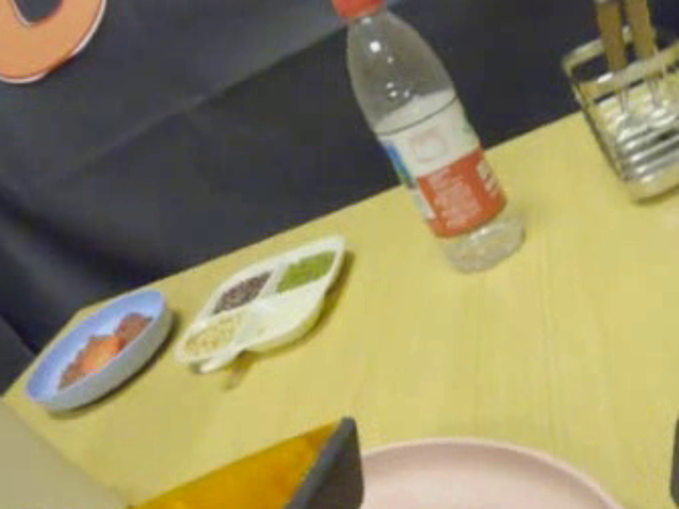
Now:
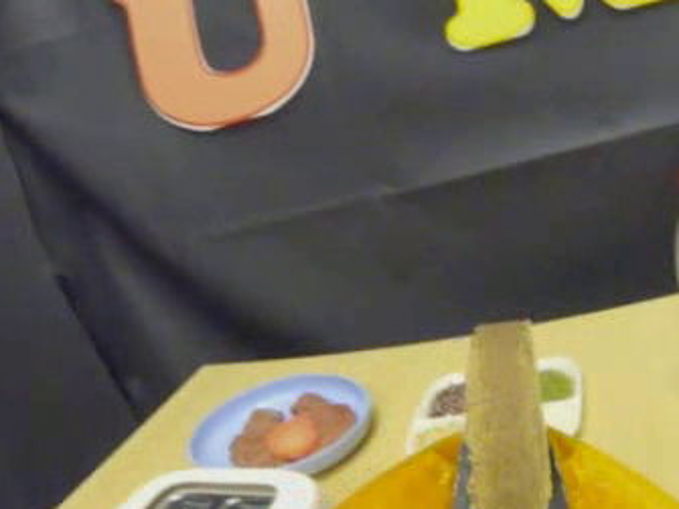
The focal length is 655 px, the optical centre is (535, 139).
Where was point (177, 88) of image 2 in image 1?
[3, 48]
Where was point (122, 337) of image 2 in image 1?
[22, 299]
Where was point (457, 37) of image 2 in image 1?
out of view
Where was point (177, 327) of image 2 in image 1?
[64, 279]
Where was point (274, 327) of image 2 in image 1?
[135, 259]
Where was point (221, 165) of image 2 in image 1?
[52, 110]
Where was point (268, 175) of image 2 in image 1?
[93, 109]
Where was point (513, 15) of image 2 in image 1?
out of view
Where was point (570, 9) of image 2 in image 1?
out of view
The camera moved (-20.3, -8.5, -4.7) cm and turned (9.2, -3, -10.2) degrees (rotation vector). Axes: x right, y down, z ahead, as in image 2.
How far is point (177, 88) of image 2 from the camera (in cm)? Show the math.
Match in image 1: (3, 48)
Lens distortion: too large to triangulate
Depth by eye ≈ 81.5 cm
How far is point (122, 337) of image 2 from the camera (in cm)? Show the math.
Match in image 1: (22, 299)
Lens distortion: too large to triangulate
Depth by eye ≈ 82.2 cm
